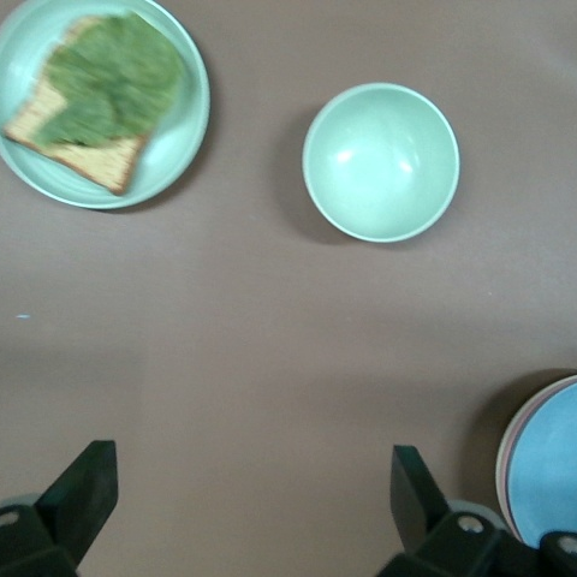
true width of the green bowl seen at (x=380, y=165)	13.9 cm
camera range to the light blue plate seen at (x=35, y=27)	42.2 cm
the green bowl seen at (x=380, y=165) observed depth	44.2 cm
